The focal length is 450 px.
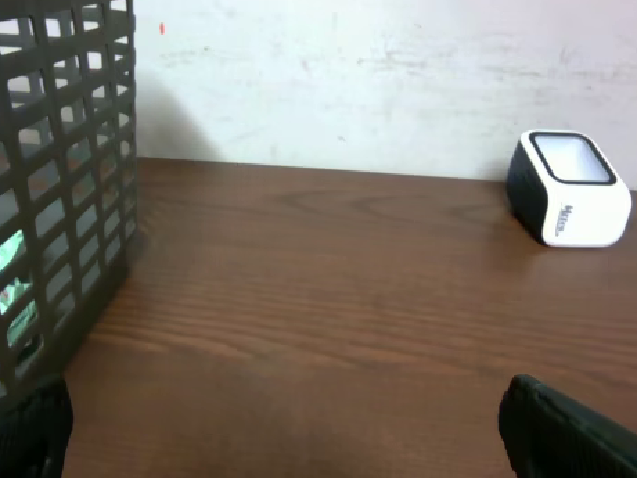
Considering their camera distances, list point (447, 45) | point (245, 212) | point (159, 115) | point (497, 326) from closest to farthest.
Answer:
point (497, 326), point (245, 212), point (447, 45), point (159, 115)

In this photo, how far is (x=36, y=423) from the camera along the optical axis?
0.079 metres

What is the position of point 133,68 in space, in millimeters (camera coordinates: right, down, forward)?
(-132, -122, 311)

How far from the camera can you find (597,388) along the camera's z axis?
32.9 cm

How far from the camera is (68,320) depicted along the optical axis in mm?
288

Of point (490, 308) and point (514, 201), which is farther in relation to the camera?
point (514, 201)

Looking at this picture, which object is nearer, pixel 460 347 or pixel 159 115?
pixel 460 347

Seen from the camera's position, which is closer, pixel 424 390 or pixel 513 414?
pixel 513 414

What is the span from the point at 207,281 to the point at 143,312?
0.062m

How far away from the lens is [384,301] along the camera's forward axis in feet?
1.286

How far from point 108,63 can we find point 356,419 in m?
0.276

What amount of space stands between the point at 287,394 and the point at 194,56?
434 mm

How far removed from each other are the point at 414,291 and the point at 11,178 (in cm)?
31.7

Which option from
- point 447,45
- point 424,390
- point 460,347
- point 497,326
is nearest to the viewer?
point 424,390

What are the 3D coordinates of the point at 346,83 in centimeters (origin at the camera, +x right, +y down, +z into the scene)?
(3.4, -19.3, 56.4)

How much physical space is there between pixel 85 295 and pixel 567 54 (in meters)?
0.572

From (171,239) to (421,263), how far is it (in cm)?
25.0

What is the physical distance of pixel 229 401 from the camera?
0.292 meters

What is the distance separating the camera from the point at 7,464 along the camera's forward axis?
72 mm

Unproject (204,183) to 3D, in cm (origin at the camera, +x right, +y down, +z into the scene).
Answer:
(-14.5, -7.0, 55.9)

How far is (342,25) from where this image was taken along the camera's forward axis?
52.9cm

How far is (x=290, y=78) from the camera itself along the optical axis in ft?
1.840

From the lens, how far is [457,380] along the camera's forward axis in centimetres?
32.5
